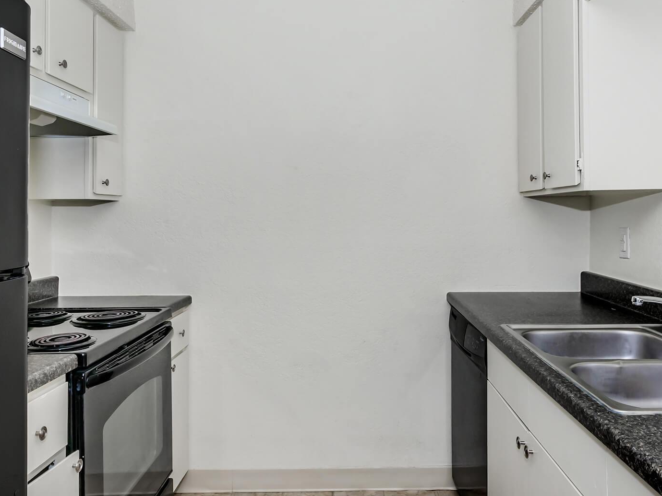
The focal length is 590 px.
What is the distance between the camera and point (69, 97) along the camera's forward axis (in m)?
2.23

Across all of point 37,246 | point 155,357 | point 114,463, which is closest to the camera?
point 114,463

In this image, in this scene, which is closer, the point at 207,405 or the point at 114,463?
the point at 114,463

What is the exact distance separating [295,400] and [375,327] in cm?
50

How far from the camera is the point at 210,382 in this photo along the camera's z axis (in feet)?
8.96

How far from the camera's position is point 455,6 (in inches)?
105

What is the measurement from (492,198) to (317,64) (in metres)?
1.00

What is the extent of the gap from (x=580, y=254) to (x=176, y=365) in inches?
73.6

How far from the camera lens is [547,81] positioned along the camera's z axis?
2.24 meters

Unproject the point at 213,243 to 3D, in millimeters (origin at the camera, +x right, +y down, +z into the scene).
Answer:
(-530, -14, 2723)

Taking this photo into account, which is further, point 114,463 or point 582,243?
point 582,243

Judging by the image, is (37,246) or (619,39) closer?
(619,39)

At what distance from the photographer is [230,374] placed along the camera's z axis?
2727 millimetres

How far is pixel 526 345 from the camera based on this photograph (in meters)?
1.56

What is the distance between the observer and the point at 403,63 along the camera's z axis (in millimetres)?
2685

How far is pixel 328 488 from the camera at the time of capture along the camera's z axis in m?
2.68

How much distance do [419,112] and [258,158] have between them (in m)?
0.76

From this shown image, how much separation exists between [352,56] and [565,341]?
62.7 inches

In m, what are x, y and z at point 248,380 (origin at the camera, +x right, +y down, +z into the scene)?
(-0.38, 0.62, 2.72)

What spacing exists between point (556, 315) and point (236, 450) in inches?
62.0

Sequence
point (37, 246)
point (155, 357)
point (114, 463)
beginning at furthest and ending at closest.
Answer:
point (37, 246) → point (155, 357) → point (114, 463)

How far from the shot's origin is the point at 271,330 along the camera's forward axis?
272 centimetres

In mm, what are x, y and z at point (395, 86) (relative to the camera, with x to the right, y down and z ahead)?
(298, -724, 2687)
